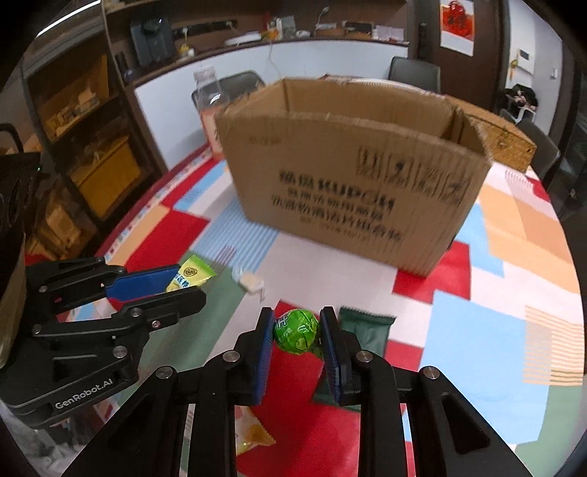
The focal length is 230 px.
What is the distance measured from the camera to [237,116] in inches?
6.36

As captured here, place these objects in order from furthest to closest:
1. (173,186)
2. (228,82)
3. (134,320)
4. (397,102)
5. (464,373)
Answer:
1. (228,82)
2. (173,186)
3. (397,102)
4. (464,373)
5. (134,320)

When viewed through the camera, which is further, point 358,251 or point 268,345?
point 358,251

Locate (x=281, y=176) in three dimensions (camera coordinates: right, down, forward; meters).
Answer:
(-0.014, -0.070, 0.200)

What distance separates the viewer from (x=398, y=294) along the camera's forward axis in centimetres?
21.5

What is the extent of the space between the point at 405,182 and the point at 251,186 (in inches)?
6.12

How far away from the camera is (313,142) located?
154mm

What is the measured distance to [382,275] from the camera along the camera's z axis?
23.0 centimetres

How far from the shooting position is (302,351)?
0.337ft

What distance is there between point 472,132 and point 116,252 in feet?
1.635

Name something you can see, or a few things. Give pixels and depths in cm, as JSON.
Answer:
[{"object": "yellow packet", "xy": [251, 433], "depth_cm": 13.6}, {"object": "round green wrapped candy", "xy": [296, 330], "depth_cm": 10.1}]

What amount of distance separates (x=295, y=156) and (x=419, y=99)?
0.174m

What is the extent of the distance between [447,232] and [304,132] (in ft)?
0.455

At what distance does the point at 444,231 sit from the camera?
0.157 meters

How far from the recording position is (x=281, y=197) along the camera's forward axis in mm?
223

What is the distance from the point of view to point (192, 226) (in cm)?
30.7

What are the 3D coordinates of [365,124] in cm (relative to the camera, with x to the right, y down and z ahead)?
(4.4, -8.3, 12.5)

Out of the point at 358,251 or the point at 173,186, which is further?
the point at 173,186
